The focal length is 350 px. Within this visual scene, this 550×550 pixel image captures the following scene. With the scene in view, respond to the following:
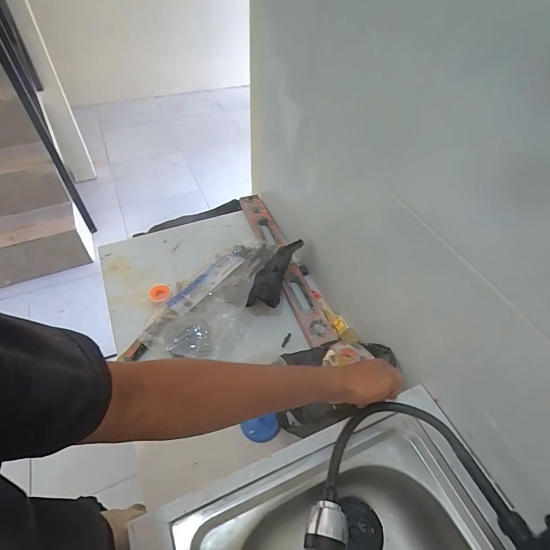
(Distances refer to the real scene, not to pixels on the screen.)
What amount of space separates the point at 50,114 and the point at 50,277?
3.001 feet

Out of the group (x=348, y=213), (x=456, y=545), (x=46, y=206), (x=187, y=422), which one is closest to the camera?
(x=187, y=422)

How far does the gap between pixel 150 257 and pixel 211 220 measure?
0.702 ft

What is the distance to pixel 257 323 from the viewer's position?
838mm

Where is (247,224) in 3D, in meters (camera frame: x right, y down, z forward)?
(-0.081, -0.148, 1.027)

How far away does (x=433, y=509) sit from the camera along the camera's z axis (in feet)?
1.698

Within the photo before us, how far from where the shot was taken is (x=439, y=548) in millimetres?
511

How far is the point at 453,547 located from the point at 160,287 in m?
0.752

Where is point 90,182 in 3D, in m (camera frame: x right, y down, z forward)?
(-1.200, -0.601, 2.270)

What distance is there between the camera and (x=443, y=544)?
0.508 meters

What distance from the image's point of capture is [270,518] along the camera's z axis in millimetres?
563

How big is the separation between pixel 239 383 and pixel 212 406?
0.039 m

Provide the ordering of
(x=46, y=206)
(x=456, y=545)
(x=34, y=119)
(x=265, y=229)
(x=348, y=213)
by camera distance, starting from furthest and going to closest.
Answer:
(x=46, y=206) > (x=34, y=119) > (x=348, y=213) > (x=265, y=229) > (x=456, y=545)

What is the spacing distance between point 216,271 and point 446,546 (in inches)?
26.11

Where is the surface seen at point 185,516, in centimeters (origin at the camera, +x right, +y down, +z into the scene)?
(-12.1, 32.6, 47.2)

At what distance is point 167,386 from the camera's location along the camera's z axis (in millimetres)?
368

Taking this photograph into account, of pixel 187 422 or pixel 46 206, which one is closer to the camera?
pixel 187 422

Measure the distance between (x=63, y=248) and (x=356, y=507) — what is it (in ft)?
5.467

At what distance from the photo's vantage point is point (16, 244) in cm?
161.6

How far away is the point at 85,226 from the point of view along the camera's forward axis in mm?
1925

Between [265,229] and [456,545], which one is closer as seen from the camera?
[456,545]

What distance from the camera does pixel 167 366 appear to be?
0.384 metres

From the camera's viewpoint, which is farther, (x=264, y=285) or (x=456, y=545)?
(x=264, y=285)
